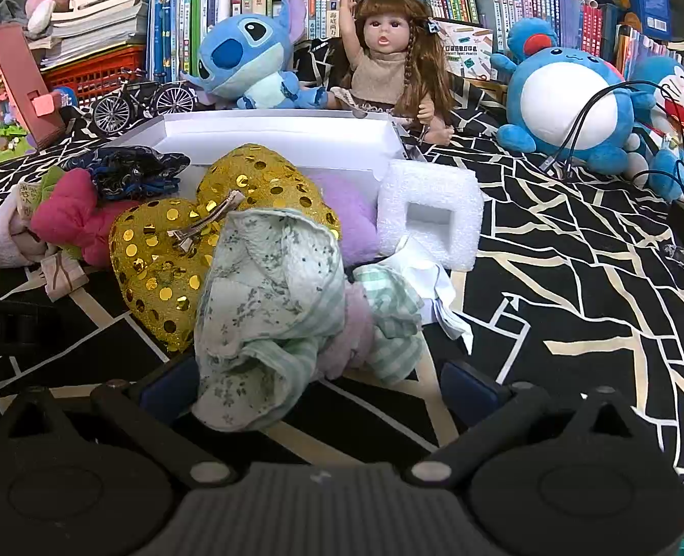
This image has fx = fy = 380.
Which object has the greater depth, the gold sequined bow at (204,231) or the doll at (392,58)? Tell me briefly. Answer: The doll lies farther out.
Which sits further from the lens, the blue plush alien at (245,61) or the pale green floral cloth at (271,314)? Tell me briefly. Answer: My answer is the blue plush alien.
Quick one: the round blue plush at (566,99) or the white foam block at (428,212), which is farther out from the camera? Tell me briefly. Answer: That would be the round blue plush.
